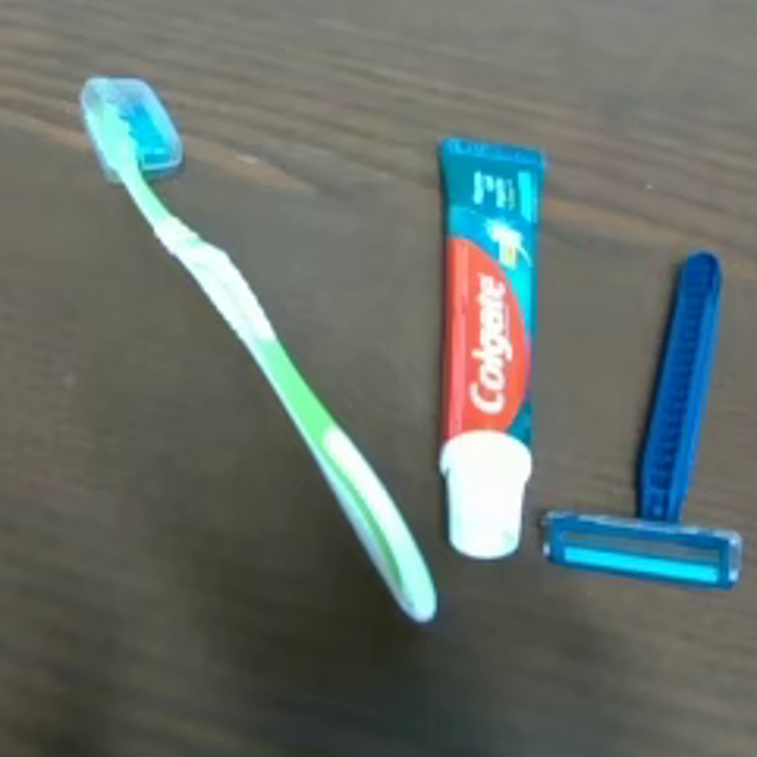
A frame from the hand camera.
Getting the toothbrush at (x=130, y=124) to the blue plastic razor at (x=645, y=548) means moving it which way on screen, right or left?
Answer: right
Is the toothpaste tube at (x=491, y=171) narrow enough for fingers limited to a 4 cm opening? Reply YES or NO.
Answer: YES
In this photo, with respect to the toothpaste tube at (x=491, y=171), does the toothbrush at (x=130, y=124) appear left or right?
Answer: left
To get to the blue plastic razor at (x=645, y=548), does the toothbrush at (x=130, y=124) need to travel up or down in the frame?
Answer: down
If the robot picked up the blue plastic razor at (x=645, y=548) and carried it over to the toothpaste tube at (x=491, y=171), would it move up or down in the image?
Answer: up
